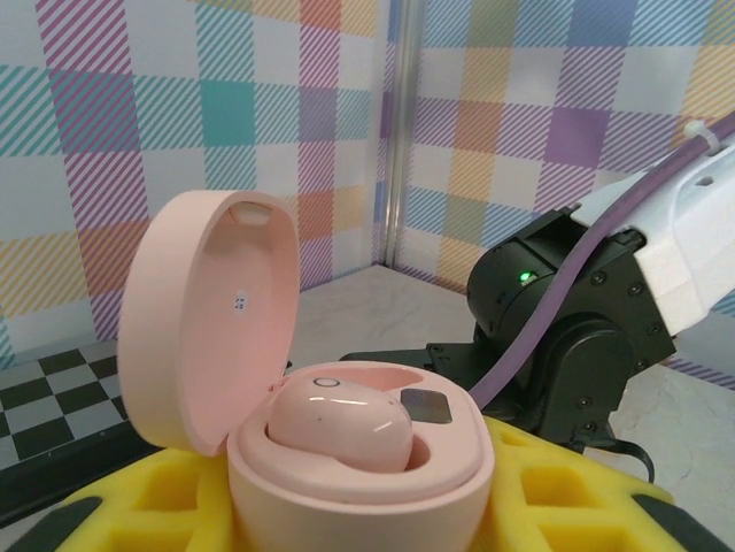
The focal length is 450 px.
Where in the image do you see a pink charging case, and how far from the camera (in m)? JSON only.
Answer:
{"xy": [345, 472], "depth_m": 0.053}

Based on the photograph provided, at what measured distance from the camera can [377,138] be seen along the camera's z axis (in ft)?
2.98

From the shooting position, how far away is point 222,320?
7.4cm

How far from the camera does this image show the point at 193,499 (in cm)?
6.7

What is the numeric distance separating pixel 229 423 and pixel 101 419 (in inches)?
16.78

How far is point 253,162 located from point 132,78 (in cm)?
20.3

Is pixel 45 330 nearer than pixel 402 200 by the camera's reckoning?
Yes

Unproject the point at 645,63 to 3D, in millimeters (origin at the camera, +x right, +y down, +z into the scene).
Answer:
(410, -307, 642)

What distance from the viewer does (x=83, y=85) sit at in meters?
0.50

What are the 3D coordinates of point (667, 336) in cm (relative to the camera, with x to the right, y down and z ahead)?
(12.9, 2.5, 18.8)

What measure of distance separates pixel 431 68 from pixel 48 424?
2.675 feet

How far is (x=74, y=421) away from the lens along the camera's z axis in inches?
16.16

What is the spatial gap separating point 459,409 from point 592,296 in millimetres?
129

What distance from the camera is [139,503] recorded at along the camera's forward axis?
6.0 cm

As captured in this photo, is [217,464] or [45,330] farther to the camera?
[45,330]

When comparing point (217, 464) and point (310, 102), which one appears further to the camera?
point (310, 102)

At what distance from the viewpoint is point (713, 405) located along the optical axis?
566 mm

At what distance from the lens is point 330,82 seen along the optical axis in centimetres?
76.8
